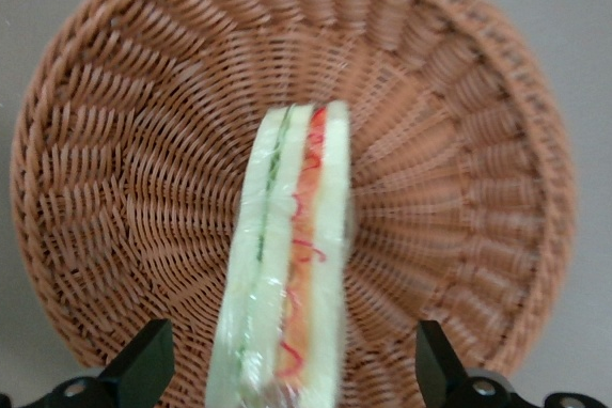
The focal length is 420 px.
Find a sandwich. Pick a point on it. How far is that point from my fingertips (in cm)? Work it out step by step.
Where the fingertips would meet: at (298, 326), depth ≈ 16.3 cm
Sandwich: at (287, 275), depth ≈ 17.6 cm
Forward = object depth - fingertip depth = 17.6 - 16.3 = 1.3 cm
Right of the fingertips ≈ -0.5 cm
Down from the fingertips ≈ -1.8 cm
Distance = √(forward² + right² + down²) = √(1.3² + (-0.5)² + (-1.8)²) = 2.3 cm
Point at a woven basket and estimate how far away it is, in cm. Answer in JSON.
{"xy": [144, 144], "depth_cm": 25.5}
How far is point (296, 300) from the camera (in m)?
0.172
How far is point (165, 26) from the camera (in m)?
0.218
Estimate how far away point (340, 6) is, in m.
0.218
